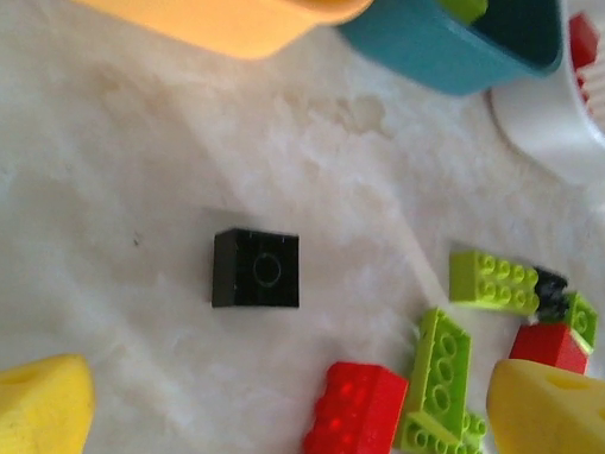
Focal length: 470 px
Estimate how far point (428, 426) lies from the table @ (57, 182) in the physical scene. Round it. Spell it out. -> Eight inches
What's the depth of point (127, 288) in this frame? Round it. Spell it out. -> Seven inches
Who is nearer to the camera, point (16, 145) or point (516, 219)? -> Point (16, 145)
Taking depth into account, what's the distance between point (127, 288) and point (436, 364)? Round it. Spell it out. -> Six inches
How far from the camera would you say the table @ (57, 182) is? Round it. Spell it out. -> Seven inches
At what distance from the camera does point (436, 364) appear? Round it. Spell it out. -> Ten inches
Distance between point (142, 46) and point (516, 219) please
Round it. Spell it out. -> Eleven inches
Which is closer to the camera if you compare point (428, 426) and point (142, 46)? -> Point (142, 46)
